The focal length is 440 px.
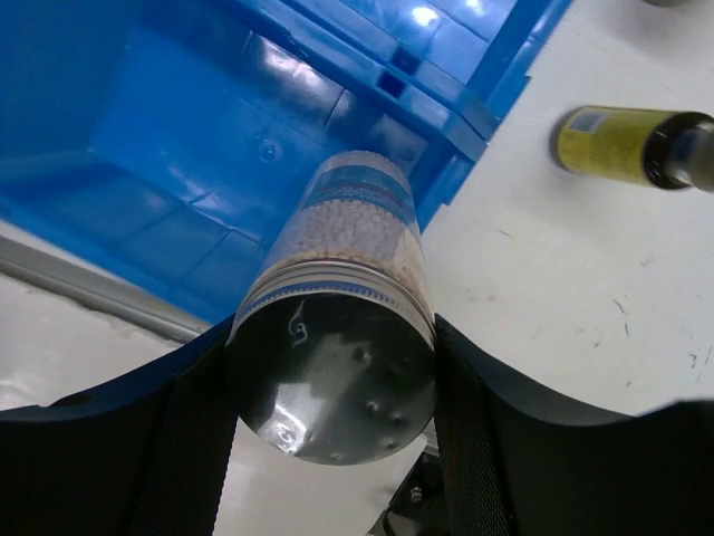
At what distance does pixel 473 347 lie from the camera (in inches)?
4.39

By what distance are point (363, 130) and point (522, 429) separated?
261mm

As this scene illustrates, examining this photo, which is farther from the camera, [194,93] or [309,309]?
[194,93]

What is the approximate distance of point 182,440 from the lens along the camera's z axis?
91 millimetres

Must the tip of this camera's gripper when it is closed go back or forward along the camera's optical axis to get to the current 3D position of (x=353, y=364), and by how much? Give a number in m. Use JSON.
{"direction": "back", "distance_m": 0.039}

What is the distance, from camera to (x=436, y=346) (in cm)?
12.7

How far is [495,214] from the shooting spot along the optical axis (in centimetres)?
31.8

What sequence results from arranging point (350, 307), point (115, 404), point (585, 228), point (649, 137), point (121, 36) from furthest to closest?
point (585, 228), point (121, 36), point (649, 137), point (350, 307), point (115, 404)

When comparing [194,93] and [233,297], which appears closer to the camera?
[233,297]

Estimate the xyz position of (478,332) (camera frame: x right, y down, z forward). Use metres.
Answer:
(0.097, 0.046, 0.351)

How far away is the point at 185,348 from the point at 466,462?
7.2 cm

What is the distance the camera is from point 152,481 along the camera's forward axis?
7.8 centimetres

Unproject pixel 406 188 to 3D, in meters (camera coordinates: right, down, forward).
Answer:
(0.024, -0.042, 0.211)

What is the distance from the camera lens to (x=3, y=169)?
0.731ft

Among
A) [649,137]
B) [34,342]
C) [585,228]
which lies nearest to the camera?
[649,137]

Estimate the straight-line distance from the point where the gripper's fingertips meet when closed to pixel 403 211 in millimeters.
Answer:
51

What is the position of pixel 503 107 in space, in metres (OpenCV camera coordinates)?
(0.081, -0.093, 0.242)

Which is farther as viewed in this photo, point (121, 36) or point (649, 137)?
point (121, 36)

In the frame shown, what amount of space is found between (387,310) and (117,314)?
0.315 metres

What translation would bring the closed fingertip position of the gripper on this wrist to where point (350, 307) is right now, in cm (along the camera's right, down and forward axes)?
(0.5, -0.9, -4.3)

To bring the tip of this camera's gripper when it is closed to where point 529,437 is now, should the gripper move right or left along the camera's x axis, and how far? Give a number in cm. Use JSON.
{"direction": "right", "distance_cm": 3.1}

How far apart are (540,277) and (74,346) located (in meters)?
0.376

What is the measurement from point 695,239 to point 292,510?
0.412 meters

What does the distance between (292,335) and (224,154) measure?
9.05 inches

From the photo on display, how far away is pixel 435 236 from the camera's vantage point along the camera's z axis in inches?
12.76

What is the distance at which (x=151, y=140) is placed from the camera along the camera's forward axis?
0.980ft

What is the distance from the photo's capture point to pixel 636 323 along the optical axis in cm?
34.8
